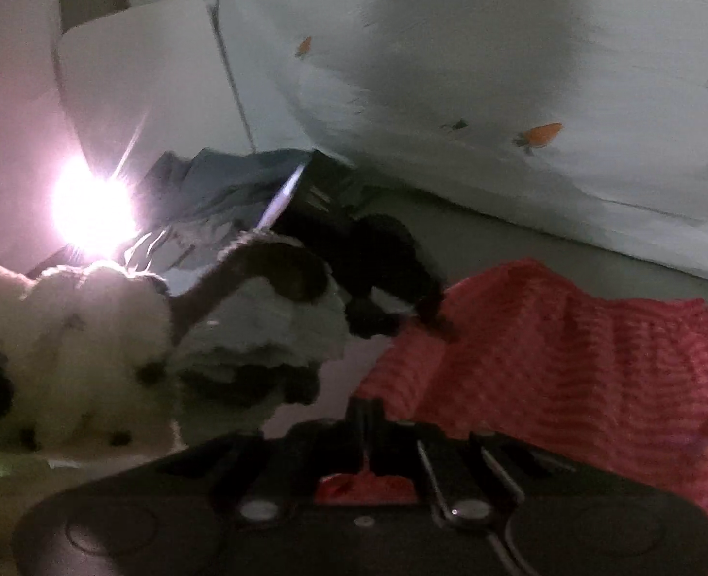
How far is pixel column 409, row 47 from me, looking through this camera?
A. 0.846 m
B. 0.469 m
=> B
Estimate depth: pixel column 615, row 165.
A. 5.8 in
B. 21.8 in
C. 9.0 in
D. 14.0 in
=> D
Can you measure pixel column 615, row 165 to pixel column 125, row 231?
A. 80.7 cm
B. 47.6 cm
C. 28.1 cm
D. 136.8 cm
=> A
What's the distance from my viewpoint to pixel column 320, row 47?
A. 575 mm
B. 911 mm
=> A
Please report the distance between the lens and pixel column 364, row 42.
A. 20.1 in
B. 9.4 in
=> A
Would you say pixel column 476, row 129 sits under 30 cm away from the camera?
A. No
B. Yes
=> A
